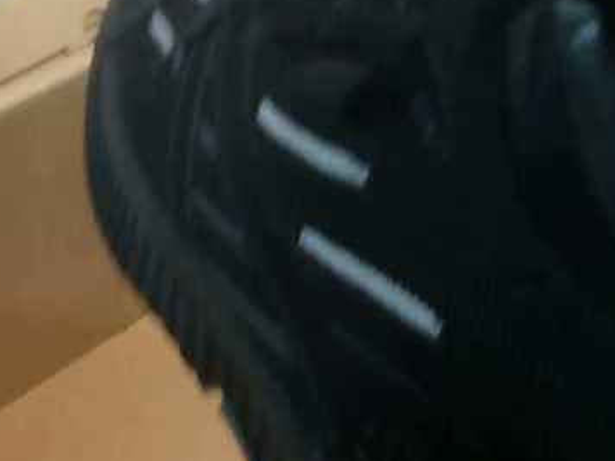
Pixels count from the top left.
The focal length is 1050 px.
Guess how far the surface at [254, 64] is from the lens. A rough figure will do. ~14 cm
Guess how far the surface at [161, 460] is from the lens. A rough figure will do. ~39 cm
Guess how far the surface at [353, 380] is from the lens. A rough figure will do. ~12 cm
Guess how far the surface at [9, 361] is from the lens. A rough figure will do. ~42 cm
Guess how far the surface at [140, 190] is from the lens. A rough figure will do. ~17 cm
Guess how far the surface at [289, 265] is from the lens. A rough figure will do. ~13 cm
